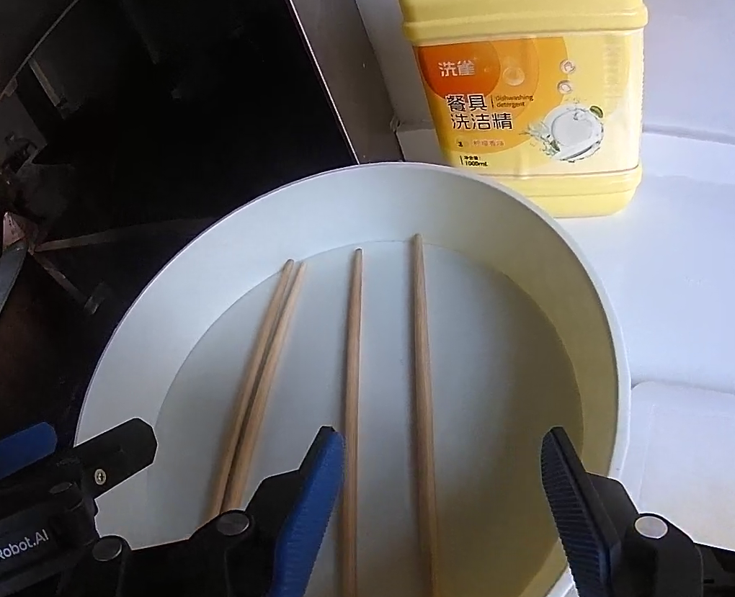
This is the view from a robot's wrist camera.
[request] checking depth order, pixel (x=269, y=514) or pixel (x=331, y=357) nearer the camera?
[a] pixel (x=269, y=514)
[b] pixel (x=331, y=357)
[reply] [a] pixel (x=269, y=514)
[request] Please report the distance between the lens and pixel (x=398, y=96).
[a] 78 millimetres
[b] 359 millimetres
[c] 167 millimetres
[reply] [b] 359 millimetres
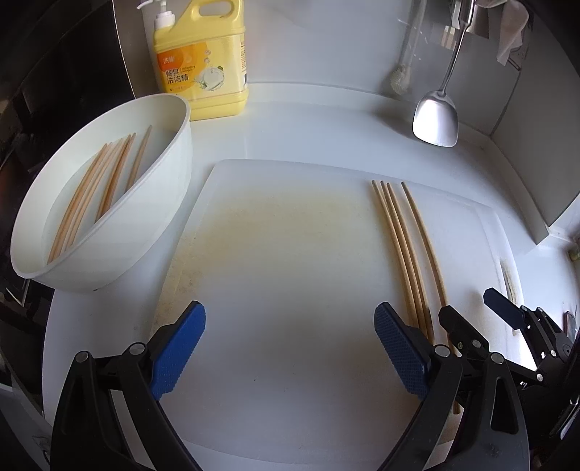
[request] checking depth order, pixel (x=193, y=266) or pixel (x=166, y=84) nearer the camera?
[a] pixel (x=193, y=266)
[b] pixel (x=166, y=84)
[reply] [a] pixel (x=193, y=266)
[request] Please report the distance between the lens and pixel (x=248, y=340).
[a] 251 millimetres
[b] 799 millimetres
[c] 140 millimetres
[d] 448 millimetres
[reply] [c] 140 millimetres
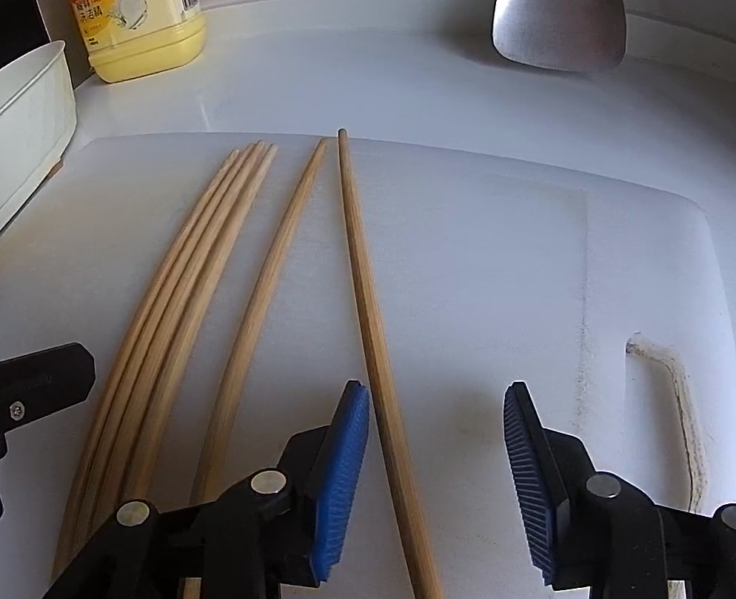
[request] checking depth order, pixel (x=393, y=391) or pixel (x=439, y=577) nearer the camera?
[a] pixel (x=439, y=577)
[b] pixel (x=393, y=391)
[reply] [a] pixel (x=439, y=577)
[request] Please report the distance between the lens and pixel (x=480, y=515).
[a] 28 millimetres
[b] 109 millimetres
[c] 55 millimetres
[d] 14 millimetres
[reply] [b] 109 millimetres
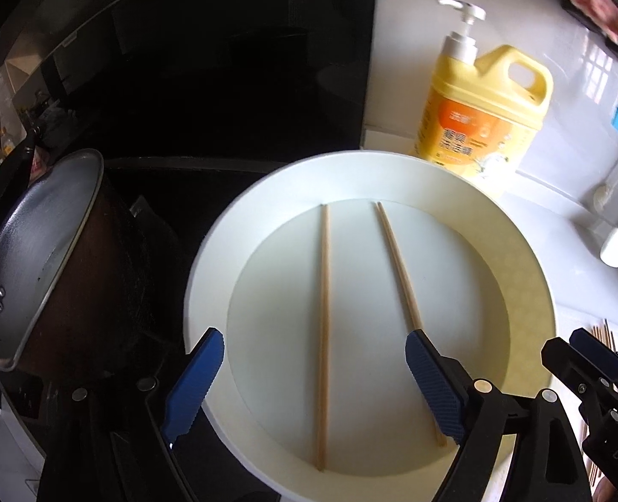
[request] checking depth order, pixel (x=156, y=157) or pixel (x=221, y=233) nearer the camera?
[a] pixel (x=221, y=233)
[b] pixel (x=156, y=157)
[reply] [a] pixel (x=221, y=233)
[request] Please report the distance between the lens and pixel (x=120, y=282).
[a] 145 millimetres
[b] 19 millimetres
[c] 38 millimetres
[d] 74 millimetres
[reply] [a] 145 millimetres
